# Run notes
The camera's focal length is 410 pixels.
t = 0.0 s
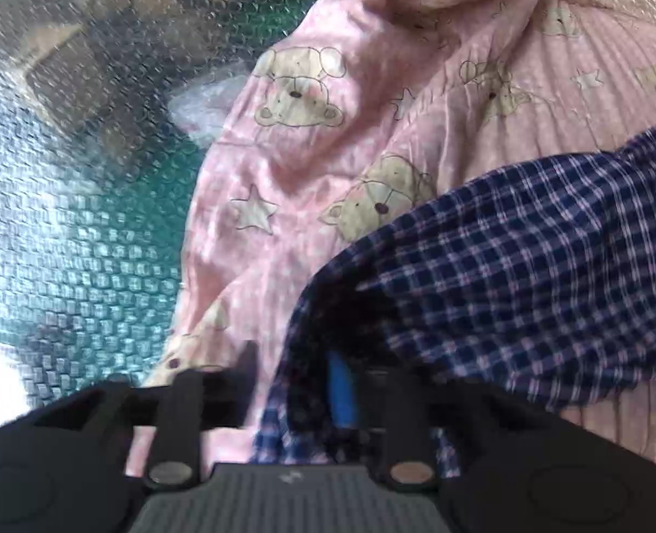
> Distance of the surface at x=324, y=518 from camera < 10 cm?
Yep.
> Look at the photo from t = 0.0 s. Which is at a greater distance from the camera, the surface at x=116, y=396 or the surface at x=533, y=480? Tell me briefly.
It's the surface at x=116, y=396.
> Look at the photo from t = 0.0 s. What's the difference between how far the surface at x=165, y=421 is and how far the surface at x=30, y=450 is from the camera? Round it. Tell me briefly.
My estimate is 2 cm.
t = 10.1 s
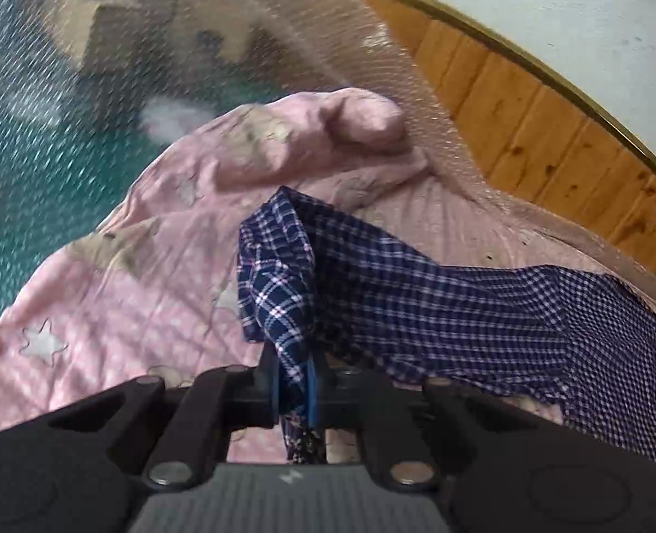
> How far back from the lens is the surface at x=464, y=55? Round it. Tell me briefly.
Somewhere near 45 cm.
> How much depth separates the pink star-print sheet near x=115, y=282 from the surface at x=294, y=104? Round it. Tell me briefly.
16 cm farther.
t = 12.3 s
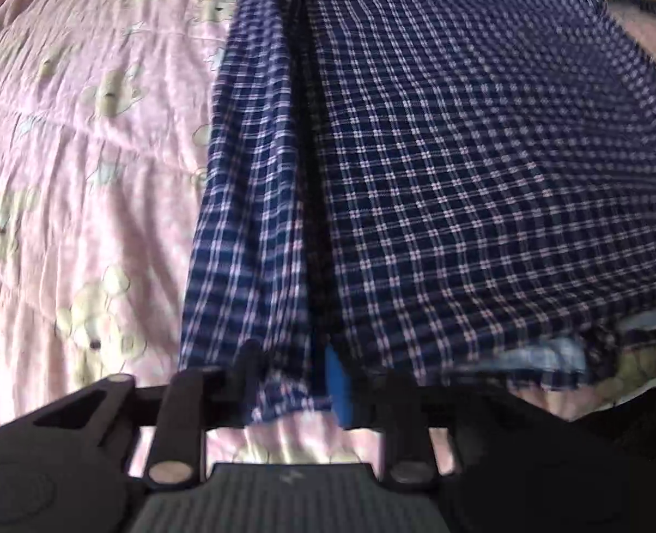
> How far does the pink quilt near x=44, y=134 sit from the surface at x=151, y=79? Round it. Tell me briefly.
approx 9 cm
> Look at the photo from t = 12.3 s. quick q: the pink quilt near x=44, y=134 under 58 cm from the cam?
Yep.
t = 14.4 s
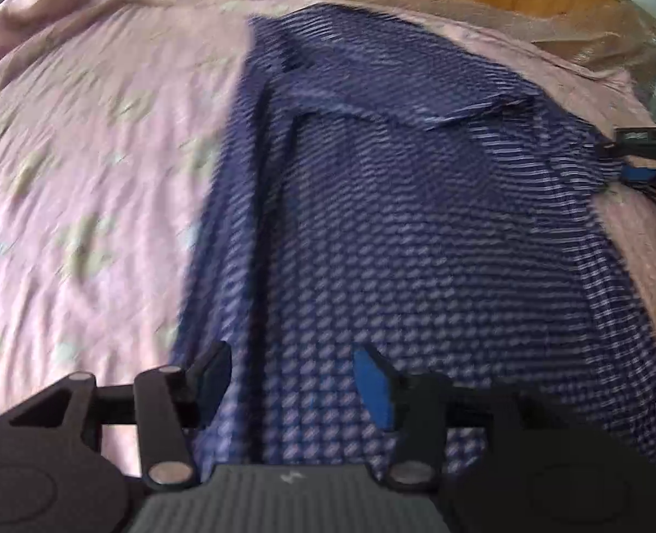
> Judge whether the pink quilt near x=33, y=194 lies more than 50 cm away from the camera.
Nope.
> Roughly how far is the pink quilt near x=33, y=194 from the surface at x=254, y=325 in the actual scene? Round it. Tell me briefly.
Somewhere around 24 cm.
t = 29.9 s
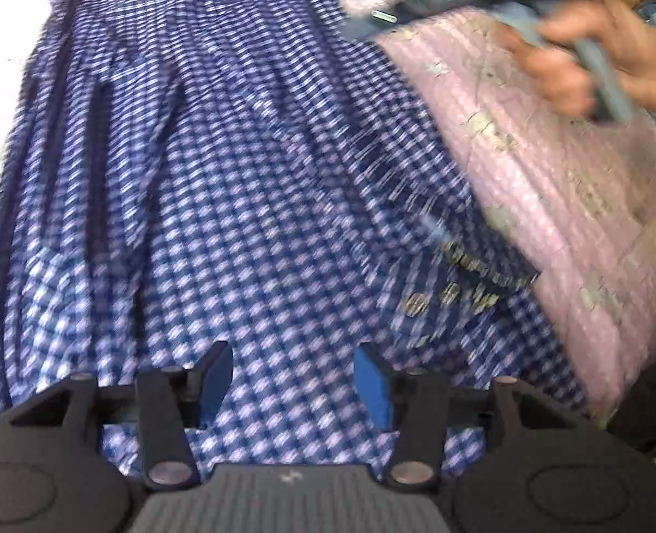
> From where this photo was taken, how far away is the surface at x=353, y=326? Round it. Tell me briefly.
20 cm from the camera.
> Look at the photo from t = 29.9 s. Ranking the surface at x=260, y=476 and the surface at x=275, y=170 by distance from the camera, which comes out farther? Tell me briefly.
That's the surface at x=275, y=170.
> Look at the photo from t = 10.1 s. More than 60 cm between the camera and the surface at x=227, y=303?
Nope.
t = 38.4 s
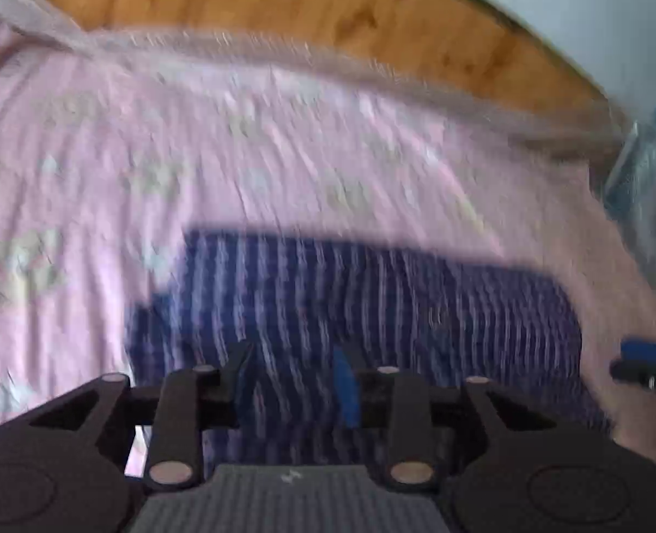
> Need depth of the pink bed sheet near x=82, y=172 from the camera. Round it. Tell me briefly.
Estimated at 25 cm.
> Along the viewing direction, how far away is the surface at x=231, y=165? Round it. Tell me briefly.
Depth: 32 cm.
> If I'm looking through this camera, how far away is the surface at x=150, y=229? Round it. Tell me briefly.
Somewhere near 25 cm.
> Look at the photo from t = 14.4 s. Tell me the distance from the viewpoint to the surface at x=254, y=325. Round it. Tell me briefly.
25 cm, roughly.
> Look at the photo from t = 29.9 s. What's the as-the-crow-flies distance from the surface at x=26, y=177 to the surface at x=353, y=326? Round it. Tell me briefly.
The distance is about 22 cm.
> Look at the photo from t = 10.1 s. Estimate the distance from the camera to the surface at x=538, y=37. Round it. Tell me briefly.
The camera is 43 cm from the surface at x=538, y=37.
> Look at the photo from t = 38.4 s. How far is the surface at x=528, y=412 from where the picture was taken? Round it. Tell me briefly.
8 cm.
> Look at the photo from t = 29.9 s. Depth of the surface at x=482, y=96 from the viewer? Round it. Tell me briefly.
Depth: 31 cm.
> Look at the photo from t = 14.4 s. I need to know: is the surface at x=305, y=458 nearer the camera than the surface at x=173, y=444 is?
Nope.
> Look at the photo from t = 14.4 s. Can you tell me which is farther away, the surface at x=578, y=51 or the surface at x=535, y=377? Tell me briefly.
The surface at x=578, y=51, by depth.
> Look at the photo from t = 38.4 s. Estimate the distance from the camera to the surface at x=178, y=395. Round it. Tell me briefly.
8 cm or so.
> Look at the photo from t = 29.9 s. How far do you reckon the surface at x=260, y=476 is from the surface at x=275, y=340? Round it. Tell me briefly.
The distance is about 13 cm.
